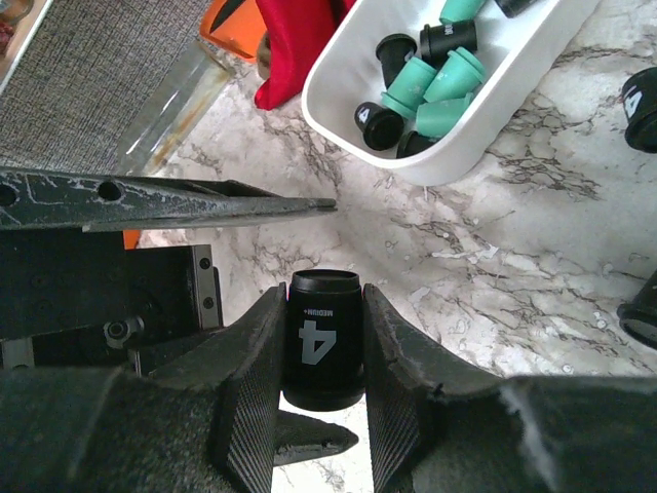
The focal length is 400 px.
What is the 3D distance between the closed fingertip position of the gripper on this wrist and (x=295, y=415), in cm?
5.7

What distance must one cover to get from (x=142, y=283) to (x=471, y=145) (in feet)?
0.720

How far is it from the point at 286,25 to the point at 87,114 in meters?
0.377

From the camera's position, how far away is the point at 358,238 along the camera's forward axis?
34.5 cm

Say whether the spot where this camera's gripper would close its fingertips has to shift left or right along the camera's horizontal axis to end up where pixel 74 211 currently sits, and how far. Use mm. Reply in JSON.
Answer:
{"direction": "left", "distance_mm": 83}

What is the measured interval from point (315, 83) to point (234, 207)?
23.7 centimetres

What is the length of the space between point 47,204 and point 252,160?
0.339 metres

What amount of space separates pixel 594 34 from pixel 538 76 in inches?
2.02

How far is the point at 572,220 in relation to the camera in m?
0.255

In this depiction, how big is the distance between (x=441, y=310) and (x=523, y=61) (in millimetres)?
170

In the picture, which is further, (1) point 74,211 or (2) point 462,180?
(2) point 462,180

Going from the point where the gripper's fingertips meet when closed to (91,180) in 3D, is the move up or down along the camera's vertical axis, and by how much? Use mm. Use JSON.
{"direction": "up", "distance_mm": 42}

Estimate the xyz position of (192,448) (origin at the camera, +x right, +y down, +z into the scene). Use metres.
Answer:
(-0.020, 0.028, 0.057)

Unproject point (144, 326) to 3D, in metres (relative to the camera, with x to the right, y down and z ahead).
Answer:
(-0.086, 0.036, 0.186)

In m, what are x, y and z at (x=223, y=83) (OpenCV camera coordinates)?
(-0.147, -0.226, 0.548)

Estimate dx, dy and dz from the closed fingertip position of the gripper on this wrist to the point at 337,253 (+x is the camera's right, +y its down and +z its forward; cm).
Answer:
(1.1, -1.4, 20.5)

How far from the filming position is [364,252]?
0.338m

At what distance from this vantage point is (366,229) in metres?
0.343

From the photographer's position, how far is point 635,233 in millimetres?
233

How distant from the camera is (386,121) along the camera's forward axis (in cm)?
32.7

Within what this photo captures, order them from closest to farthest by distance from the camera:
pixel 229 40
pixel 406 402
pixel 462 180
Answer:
pixel 406 402 → pixel 462 180 → pixel 229 40

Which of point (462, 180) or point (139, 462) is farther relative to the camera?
point (462, 180)

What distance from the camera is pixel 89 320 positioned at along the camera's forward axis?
6.18 inches

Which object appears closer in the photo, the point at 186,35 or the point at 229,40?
the point at 229,40

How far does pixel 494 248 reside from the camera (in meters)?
0.277

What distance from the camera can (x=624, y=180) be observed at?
244 millimetres

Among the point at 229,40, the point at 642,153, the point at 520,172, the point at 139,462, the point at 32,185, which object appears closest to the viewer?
the point at 139,462
